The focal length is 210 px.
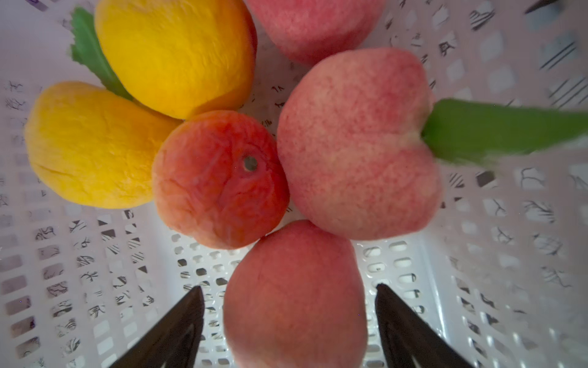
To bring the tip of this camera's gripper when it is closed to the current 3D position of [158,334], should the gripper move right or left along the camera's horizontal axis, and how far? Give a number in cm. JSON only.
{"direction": "left", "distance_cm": 4.4}

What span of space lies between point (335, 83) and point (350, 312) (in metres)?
0.08

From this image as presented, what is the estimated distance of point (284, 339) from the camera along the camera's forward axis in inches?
3.08

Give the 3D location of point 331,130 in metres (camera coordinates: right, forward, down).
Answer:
(0.015, 0.072, -0.016)

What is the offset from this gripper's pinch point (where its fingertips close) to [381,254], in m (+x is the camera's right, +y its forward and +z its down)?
(0.059, 0.038, -0.006)

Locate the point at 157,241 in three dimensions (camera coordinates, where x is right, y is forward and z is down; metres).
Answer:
(-0.106, 0.167, 0.046)

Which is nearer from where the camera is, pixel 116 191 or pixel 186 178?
pixel 186 178

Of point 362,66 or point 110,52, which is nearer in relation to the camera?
point 362,66

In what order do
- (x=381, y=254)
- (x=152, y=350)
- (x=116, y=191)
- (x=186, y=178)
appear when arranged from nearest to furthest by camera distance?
1. (x=152, y=350)
2. (x=186, y=178)
3. (x=116, y=191)
4. (x=381, y=254)

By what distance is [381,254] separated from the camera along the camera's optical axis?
133mm

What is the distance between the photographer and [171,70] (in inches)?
3.57

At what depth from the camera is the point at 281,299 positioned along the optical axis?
8.1 centimetres

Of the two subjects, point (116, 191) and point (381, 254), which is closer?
point (116, 191)

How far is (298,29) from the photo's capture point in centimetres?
9.1

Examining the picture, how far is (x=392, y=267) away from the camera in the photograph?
13.2 centimetres

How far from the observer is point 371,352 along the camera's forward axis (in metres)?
0.14

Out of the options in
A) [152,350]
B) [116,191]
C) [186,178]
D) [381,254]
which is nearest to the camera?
[152,350]

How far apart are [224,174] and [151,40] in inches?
2.35

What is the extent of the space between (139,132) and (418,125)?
123 millimetres

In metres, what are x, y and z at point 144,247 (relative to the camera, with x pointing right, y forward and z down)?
(-0.112, 0.160, 0.048)

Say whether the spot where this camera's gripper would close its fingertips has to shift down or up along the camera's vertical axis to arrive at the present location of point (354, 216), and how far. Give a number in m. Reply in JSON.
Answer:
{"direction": "up", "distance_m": 0.038}

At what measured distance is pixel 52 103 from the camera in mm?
96

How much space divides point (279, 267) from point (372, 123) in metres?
0.06

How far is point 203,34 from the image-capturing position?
8.5 centimetres

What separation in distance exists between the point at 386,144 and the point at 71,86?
5.66 inches

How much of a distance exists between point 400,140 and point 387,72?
2.1cm

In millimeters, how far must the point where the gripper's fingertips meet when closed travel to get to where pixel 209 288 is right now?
97
